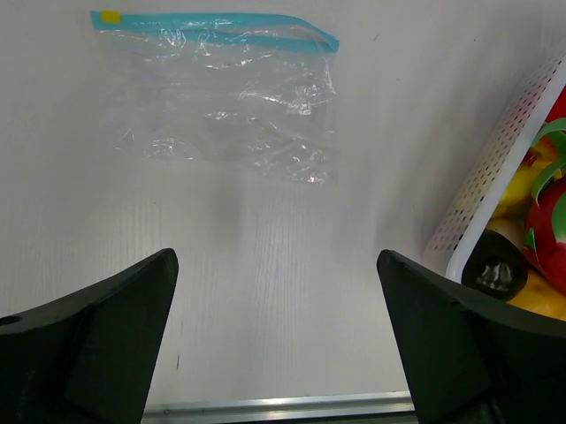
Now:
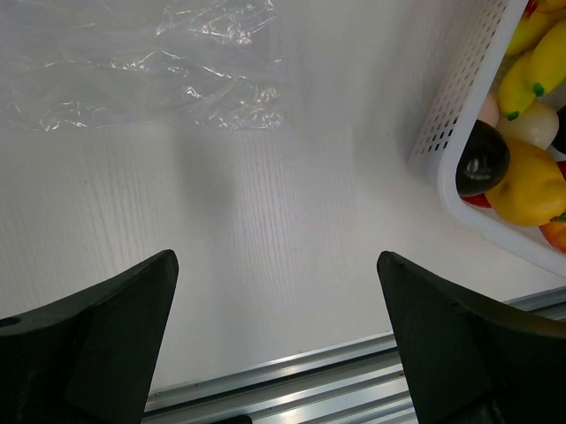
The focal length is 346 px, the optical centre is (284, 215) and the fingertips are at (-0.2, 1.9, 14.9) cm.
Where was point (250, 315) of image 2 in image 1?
[268, 349]
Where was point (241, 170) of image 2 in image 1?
[284, 216]
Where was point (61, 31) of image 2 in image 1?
[174, 86]
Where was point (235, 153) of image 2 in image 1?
[283, 200]
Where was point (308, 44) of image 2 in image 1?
[356, 122]
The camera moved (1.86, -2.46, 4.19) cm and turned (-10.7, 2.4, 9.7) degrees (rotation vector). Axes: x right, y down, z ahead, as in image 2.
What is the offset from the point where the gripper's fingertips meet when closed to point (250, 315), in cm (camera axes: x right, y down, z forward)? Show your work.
In image 1: (268, 349)
Lens distortion: small
Corrected for the turn = (268, 349) rotated by (10.7, -2.4, -9.7) degrees = (271, 281)
Disparity in y = 281 - 315 = -34 px
Pixels from centre = 281 - 215 = 66 px
Depth = (focal length * move down - pixels from centre * move ahead) / disparity = (346 * (-2.46) - 66 * 4.19) / (-34) = (-851.16 - 276.54) / (-34) = -1127.7 / (-34) = 33.2 cm
Right of the camera = (x - centre x) * depth / focal length = (250 - 284) * 33.2 / 346 = -3.3 cm
Down from the camera = (y - centre y) * depth / focal length = (315 - 215) * 33.2 / 346 = 9.6 cm
Offset = (right, down, depth) - fingertips = (-3.3, 9.6, 33.2) - (-0.2, 1.9, 14.9) = (-3.1, 7.7, 18.3) cm
Would the fingertips close on that exact spot? no
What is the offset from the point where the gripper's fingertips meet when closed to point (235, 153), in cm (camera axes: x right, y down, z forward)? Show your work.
In image 1: (283, 200)
Lens distortion: small
Corrected for the turn = (283, 200) rotated by (10.7, -2.4, -9.7) degrees = (260, 136)
Disparity in x = 260 - 235 = 25 px
Pixels from centre = 260 - 284 = -24 px
Depth = (focal length * move right - pixels from centre * move ahead) / disparity = (346 * 1.86 - (-24) * 4.19) / 25 = (643.56 - (-100.56)) / 25 = 744.12 / 25 = 29.8 cm
Right of the camera = (x - centre x) * depth / focal length = (235 - 284) * 29.8 / 346 = -4.2 cm
Down from the camera = (y - centre y) * depth / focal length = (153 - 215) * 29.8 / 346 = -5.3 cm
Offset = (right, down, depth) - fingertips = (-4.2, -5.3, 29.8) - (-0.2, 1.9, 14.9) = (-4.0, -7.2, 14.9) cm
Would the fingertips close on that exact spot? no
